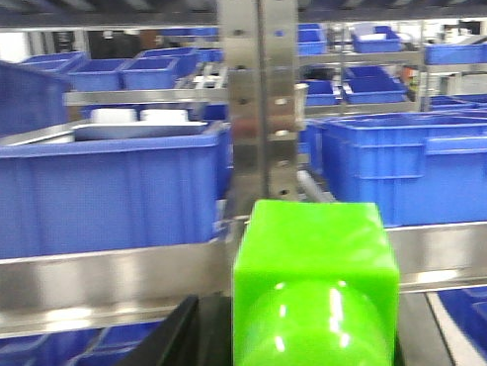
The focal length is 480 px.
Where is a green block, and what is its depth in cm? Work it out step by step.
Position in the image: (315, 254)
Edges: (232, 323), (396, 324)
Apparent size = sqrt((396 - 232)^2 + (324 - 323)^2) = 164 px
Actual size: about 3.1 cm
Distance from the camera = focal length * actual size / apparent size = 480 * 3.1 / 164 = 9.1 cm
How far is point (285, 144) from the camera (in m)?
0.76
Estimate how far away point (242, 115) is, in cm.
72.3
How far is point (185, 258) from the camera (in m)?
0.67
